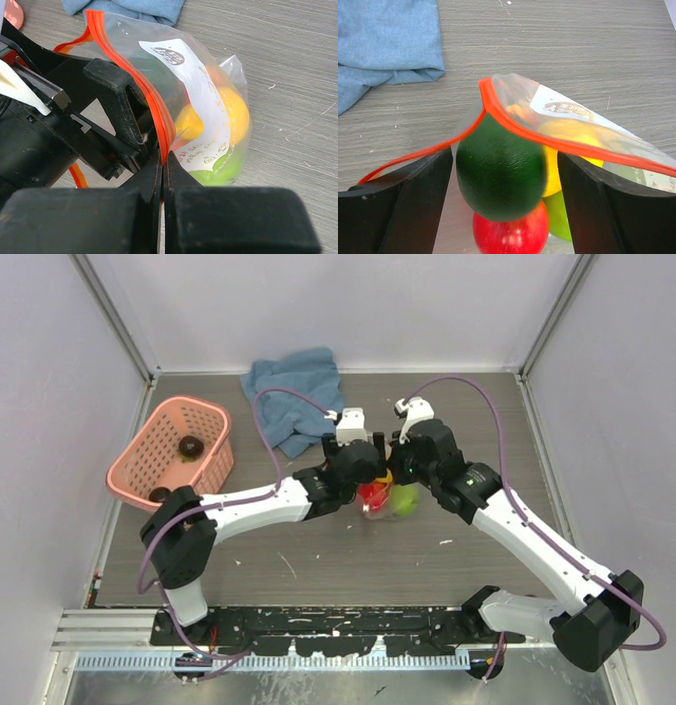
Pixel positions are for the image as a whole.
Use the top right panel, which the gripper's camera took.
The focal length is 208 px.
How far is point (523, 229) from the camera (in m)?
0.180
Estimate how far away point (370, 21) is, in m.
0.285
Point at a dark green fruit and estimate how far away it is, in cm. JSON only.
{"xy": [500, 169], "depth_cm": 13.2}
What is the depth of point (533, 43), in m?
0.368
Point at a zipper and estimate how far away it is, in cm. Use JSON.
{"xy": [517, 127], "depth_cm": 14.4}
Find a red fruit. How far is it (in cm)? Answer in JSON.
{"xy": [509, 235], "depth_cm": 17.7}
